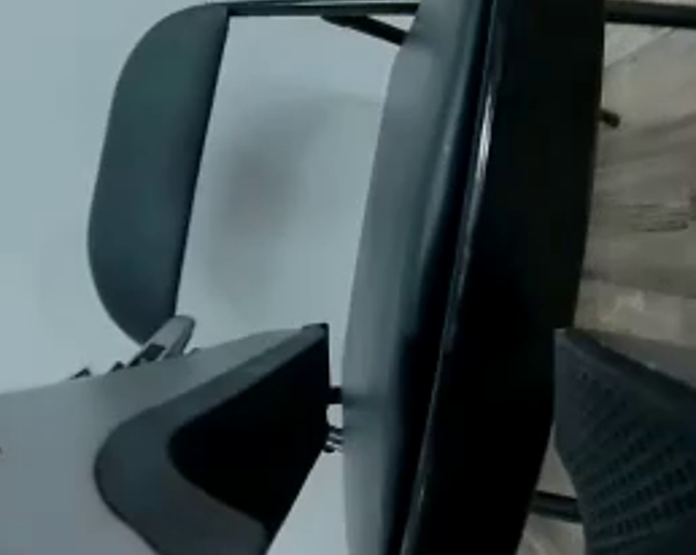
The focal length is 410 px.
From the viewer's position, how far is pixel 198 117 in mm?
493

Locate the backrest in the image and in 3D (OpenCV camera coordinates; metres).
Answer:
(152, 162), at (-0.266, -0.138, 0.525)

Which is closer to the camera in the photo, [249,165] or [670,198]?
[670,198]

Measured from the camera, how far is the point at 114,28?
638 mm

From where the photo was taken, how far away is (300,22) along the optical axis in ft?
2.105

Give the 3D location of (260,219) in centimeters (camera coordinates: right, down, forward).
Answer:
(-15.0, -9.4, 70.7)

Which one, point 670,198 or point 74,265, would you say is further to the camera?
point 74,265

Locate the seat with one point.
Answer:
(476, 243)

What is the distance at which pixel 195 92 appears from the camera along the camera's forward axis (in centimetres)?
48.7

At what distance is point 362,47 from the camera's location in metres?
0.650

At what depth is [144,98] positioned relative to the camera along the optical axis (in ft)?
1.697

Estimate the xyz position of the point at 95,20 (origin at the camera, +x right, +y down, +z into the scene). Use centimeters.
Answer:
(-51.0, -44.0, 63.5)

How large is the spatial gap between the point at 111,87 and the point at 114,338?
0.441 meters

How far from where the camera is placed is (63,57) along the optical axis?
649 mm

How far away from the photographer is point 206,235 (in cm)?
71.1

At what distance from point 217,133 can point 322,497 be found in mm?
762

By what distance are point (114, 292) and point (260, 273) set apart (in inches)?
9.16

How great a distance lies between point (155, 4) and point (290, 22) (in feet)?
0.876

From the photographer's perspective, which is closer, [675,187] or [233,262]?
[675,187]
